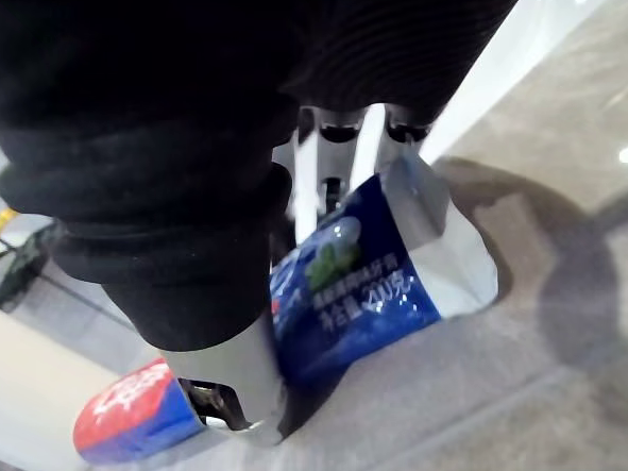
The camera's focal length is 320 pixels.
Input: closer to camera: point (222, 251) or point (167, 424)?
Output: It looks like point (222, 251) is nearer.
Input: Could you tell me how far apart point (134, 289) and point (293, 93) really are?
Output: The distance is about 1.9 in.
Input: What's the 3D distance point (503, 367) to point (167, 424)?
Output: 5.1 in or so.
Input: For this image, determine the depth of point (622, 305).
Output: Estimated at 2.5 in.
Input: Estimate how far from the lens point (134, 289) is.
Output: Its depth is about 2.4 in.
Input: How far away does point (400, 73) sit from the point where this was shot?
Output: I'd estimate 2.8 in.
